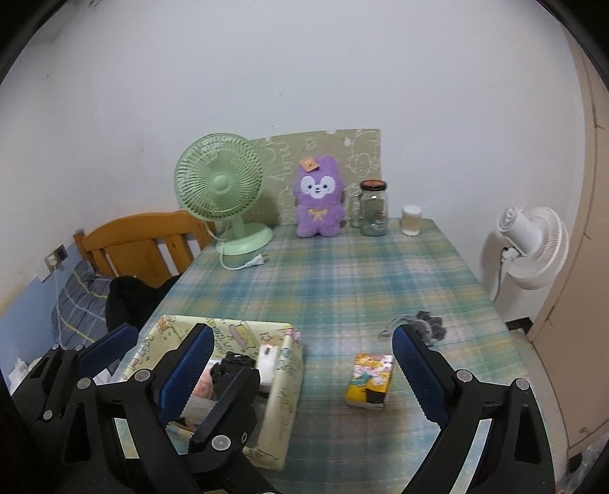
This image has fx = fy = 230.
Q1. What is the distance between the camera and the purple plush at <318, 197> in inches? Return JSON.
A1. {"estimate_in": 23.4}

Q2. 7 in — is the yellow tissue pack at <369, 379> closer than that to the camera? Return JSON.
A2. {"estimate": false}

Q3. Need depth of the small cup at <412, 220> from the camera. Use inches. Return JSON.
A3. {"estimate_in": 22.4}

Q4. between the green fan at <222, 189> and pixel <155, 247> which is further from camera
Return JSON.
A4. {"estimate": "pixel <155, 247>"}

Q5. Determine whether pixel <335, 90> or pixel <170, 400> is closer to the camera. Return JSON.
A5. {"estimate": "pixel <170, 400>"}

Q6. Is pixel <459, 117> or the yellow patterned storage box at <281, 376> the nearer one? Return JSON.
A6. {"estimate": "yellow patterned storage box at <281, 376>"}

